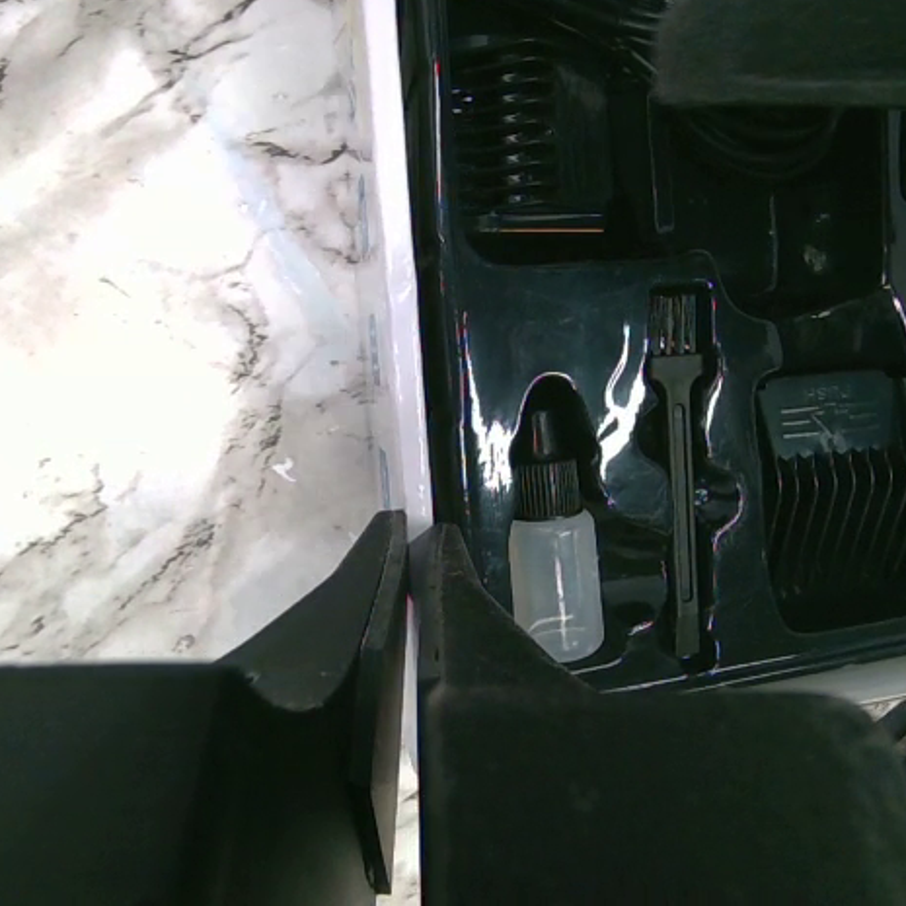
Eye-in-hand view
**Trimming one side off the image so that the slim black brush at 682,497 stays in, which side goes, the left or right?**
left

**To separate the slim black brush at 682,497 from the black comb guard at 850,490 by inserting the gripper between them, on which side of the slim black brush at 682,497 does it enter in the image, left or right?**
right

